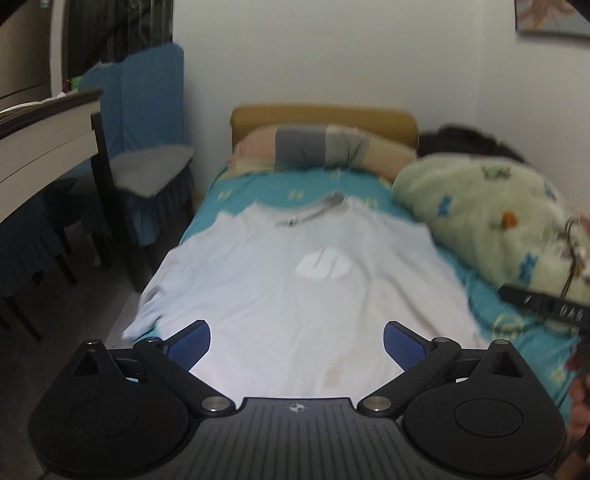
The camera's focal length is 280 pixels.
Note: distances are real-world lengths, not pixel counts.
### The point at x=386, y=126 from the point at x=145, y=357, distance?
Roughly 1.233 m.

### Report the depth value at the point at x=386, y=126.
Roughly 1.060 m.

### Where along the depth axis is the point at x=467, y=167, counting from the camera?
Roughly 0.504 m.

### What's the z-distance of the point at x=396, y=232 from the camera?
Roughly 0.555 m.

